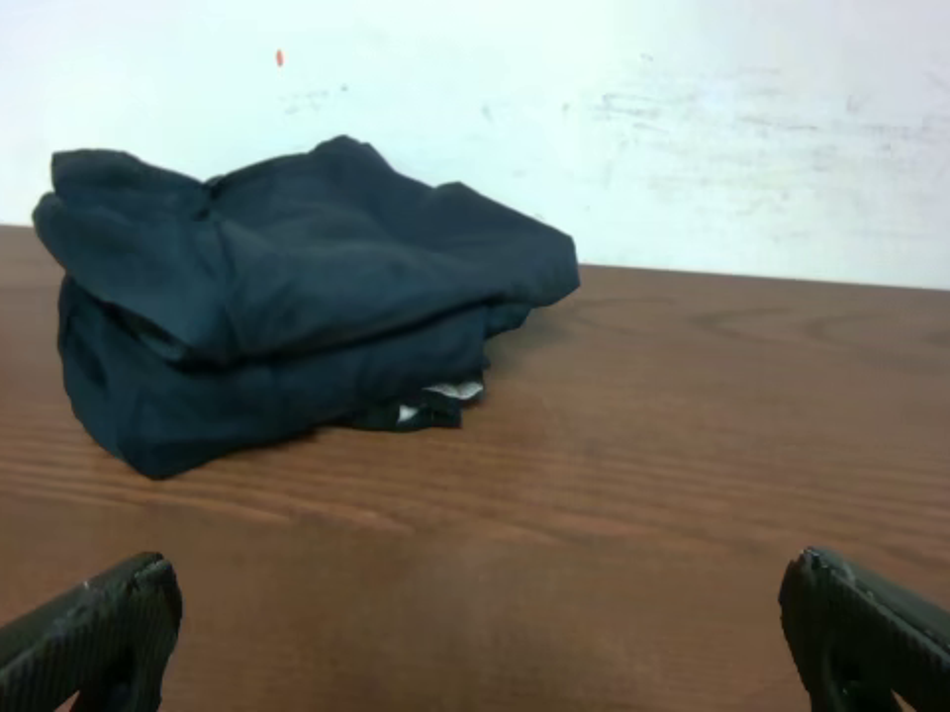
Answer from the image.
Let me know the depth of the navy garment @ (291, 289). A rough figure will do.

roughly 12 inches

How wide is the navy garment @ (291, 289), so I know how far to open the claw? A rough figure will do.

roughly 11 inches

